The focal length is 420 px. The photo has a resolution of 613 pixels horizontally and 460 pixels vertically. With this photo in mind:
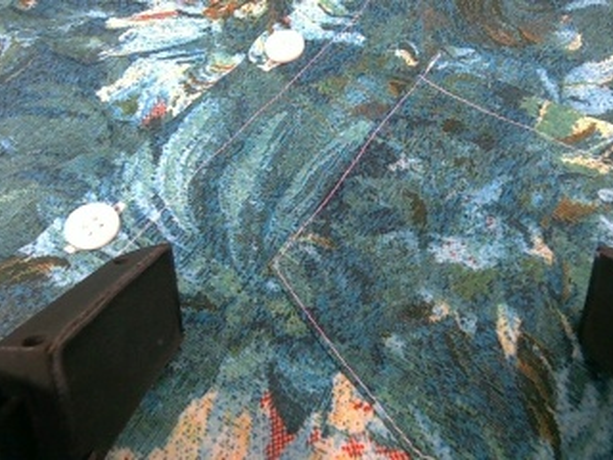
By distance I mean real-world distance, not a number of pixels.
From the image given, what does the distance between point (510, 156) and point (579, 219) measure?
25mm

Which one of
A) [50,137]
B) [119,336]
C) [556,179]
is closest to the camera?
[119,336]

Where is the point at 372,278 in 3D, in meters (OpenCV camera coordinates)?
(0.016, 0.012, 0.102)

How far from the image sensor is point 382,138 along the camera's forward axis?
0.396 feet

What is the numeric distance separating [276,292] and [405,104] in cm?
7.0

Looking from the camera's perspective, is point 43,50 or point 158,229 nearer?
point 158,229

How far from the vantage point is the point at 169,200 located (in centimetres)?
11.7

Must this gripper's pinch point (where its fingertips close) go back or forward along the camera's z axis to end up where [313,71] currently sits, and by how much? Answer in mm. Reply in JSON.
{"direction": "forward", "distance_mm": 24}

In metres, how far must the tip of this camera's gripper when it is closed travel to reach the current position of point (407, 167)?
0.03

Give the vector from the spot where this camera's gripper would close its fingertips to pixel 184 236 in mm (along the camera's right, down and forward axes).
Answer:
(-49, -5, 0)

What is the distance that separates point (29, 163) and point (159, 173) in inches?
1.54

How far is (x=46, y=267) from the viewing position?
0.11 meters

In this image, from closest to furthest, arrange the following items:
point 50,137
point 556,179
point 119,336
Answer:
1. point 119,336
2. point 556,179
3. point 50,137

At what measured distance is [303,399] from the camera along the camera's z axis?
0.298ft

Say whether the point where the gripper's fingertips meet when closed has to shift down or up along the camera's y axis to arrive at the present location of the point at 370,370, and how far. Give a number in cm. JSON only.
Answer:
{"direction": "down", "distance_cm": 2.5}

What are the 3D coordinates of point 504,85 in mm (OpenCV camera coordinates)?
(63, -46, 127)

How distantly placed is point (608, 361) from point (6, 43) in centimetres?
20.0

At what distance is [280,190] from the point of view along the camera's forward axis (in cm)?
11.5

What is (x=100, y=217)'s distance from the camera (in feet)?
0.38

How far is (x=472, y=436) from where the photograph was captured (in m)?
0.08

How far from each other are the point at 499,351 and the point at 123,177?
10.9cm

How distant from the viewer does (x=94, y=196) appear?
0.12 metres

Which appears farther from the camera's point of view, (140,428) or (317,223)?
(317,223)

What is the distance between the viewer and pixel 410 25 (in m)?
0.14

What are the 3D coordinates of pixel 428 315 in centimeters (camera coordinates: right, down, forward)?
(2.9, 2.0, 9.6)

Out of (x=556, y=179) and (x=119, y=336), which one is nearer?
(x=119, y=336)

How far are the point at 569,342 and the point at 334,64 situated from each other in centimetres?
10.5
